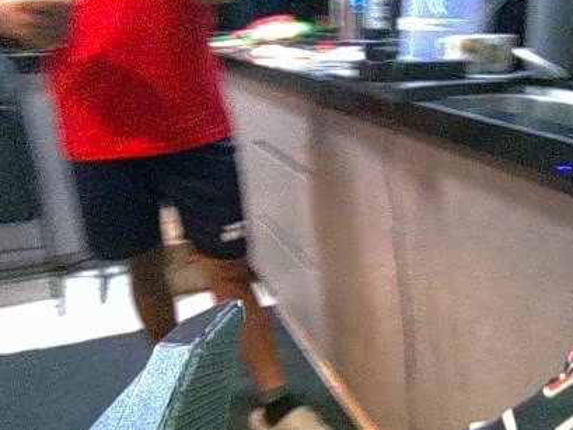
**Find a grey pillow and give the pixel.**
Grey pillow not found

